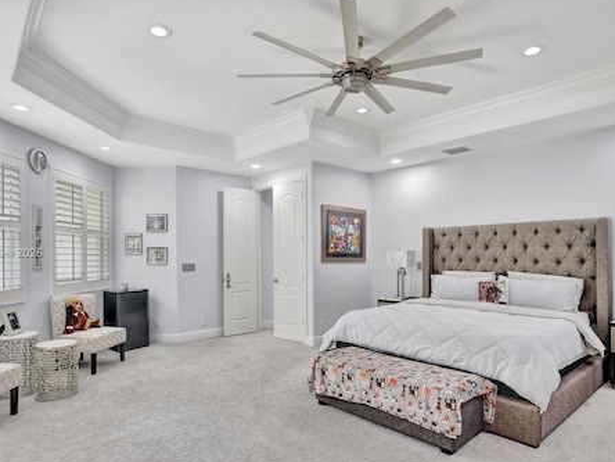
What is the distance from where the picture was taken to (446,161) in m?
5.60

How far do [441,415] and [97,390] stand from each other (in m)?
3.12

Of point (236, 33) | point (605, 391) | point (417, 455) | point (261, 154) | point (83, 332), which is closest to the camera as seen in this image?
point (417, 455)

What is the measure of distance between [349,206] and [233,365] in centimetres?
296

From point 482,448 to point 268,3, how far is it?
322cm

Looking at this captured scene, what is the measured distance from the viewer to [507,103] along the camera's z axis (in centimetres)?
422

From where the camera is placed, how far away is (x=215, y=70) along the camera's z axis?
3590 millimetres

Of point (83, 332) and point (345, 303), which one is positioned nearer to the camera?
point (83, 332)

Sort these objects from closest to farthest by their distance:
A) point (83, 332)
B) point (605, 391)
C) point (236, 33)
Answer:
1. point (236, 33)
2. point (605, 391)
3. point (83, 332)

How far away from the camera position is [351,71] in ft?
9.32

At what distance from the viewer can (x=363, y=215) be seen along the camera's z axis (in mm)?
6365

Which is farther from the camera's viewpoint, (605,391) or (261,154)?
(261,154)

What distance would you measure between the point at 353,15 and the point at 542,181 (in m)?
3.55

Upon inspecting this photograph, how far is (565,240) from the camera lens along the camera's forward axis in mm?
4425

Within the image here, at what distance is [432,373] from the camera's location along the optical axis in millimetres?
2849

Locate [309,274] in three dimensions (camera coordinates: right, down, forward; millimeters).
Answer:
(29, 613, 5638)

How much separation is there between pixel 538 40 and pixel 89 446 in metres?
4.34

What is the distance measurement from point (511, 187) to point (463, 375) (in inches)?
118

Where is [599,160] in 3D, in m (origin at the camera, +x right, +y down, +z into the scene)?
(3.10, -0.74, 4.31)

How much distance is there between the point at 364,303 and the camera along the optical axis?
20.7 ft

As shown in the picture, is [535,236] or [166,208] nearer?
[535,236]

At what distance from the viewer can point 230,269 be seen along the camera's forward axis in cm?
627

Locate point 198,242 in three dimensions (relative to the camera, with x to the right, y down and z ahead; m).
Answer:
(-1.65, 0.18, 6.10)
